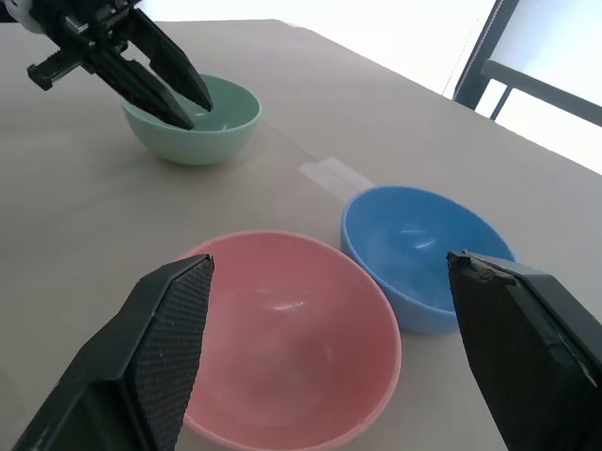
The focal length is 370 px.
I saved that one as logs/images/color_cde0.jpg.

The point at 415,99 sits 26.7 in from the camera.
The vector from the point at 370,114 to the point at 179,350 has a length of 21.6 in.
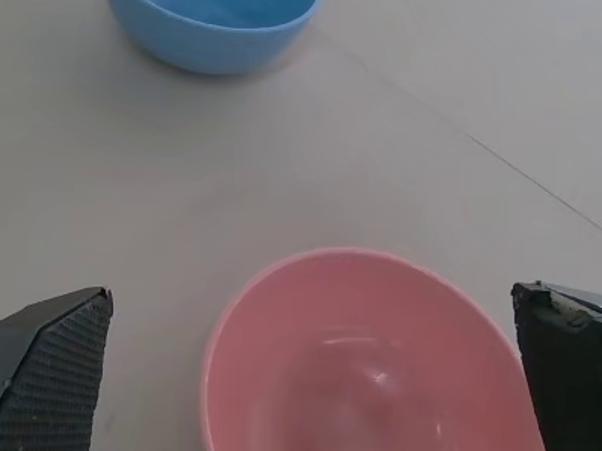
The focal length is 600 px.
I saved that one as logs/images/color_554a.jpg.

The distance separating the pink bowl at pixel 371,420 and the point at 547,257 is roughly 7.0 in.
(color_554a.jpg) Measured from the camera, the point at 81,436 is 3.3 in away.
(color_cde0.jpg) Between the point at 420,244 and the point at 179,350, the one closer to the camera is the point at 179,350.
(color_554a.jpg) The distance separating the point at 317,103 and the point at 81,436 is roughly 12.5 in.
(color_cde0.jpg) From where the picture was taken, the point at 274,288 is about 9.9 in away.
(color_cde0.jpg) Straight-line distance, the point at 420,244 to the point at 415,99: 17.6 in.
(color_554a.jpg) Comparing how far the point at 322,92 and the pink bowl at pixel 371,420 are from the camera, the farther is the point at 322,92.
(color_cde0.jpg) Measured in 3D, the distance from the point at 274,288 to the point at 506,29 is 35.1 in.
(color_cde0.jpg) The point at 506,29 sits 32.4 in from the camera.
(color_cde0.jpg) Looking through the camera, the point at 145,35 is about 10.6 in away.
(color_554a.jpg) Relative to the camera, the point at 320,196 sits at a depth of 13.2 in.
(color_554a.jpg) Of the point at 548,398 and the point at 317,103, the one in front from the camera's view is the point at 548,398.
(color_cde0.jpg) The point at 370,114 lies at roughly 22.4 in from the camera.
